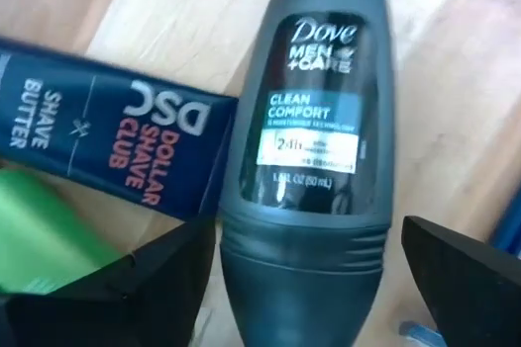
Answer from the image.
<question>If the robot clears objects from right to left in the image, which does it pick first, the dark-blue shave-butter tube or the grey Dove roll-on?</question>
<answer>The grey Dove roll-on</answer>
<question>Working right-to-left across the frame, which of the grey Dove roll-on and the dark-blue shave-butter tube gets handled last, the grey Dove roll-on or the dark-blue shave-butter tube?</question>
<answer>The dark-blue shave-butter tube</answer>
